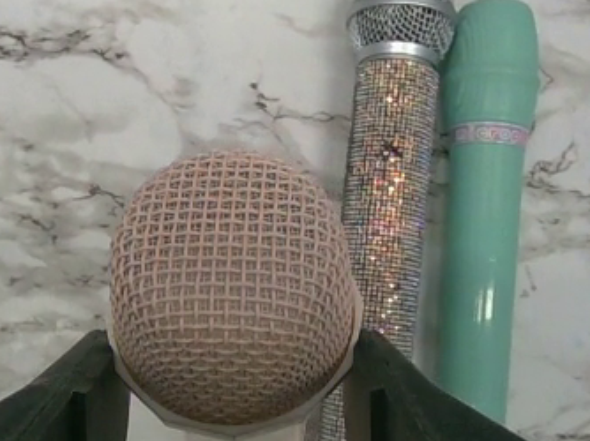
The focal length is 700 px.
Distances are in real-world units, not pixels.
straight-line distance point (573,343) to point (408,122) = 14.7 cm.
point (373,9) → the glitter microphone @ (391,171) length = 7.4 cm.
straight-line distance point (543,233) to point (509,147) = 6.3 cm.
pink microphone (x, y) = (234,290)
